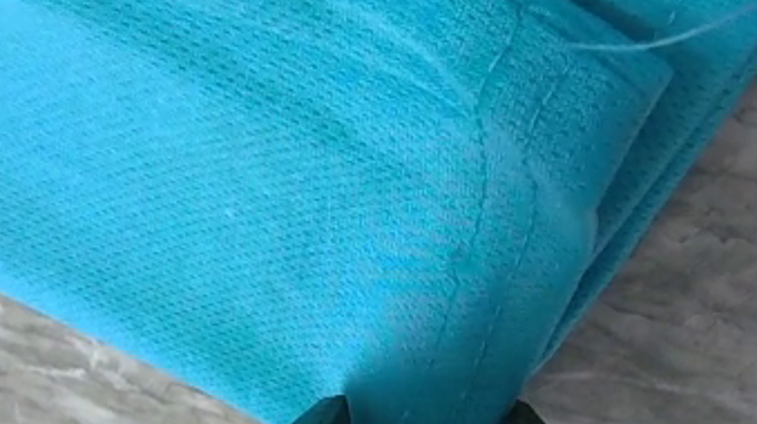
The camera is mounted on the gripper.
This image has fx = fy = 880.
Estimate the straight-line distance from the gripper tips to the teal cloth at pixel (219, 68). In cm, please. Tell me briefly.

Roughly 6.7 centimeters.

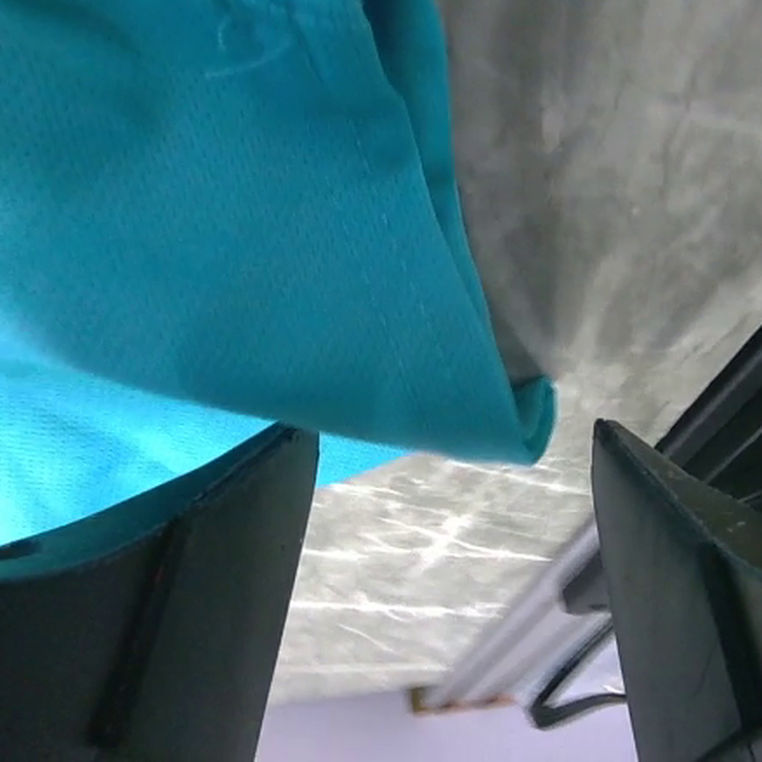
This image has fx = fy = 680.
Estimate the straight-line distance from the gripper tips to the teal cloth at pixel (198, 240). In cm, please. Tell me briefly.

Roughly 6.8 centimeters.

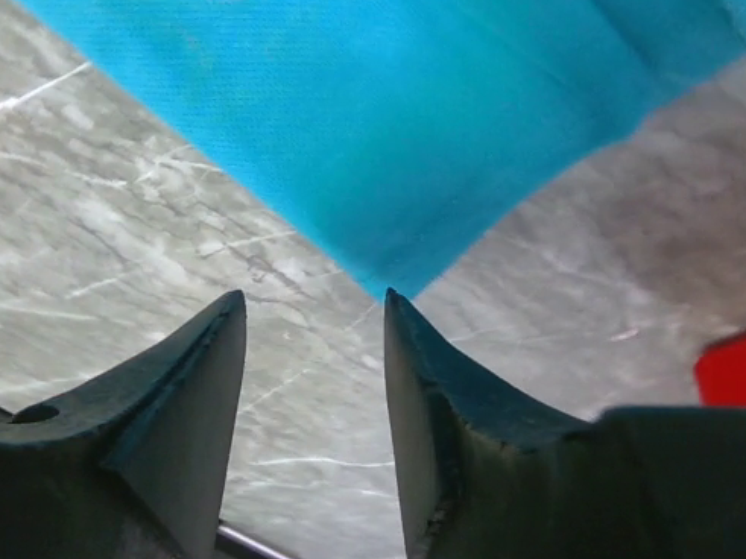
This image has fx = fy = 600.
Estimate the straight-line distance from the gripper tips to the cloth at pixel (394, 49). In cm, please. Tell me briefly.

Roughly 6.8 centimeters.

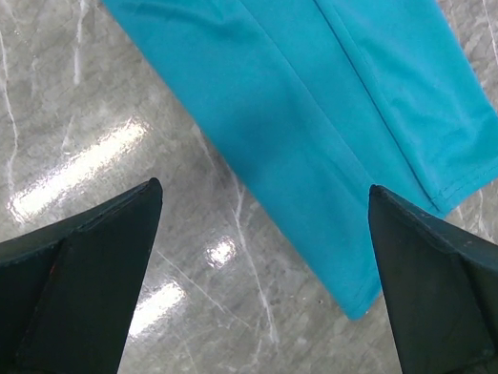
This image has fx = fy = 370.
Estimate the straight-line distance from the gripper tips to the teal cloth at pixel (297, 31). In cm, please. Tell me briefly.

Roughly 19.0 centimeters.

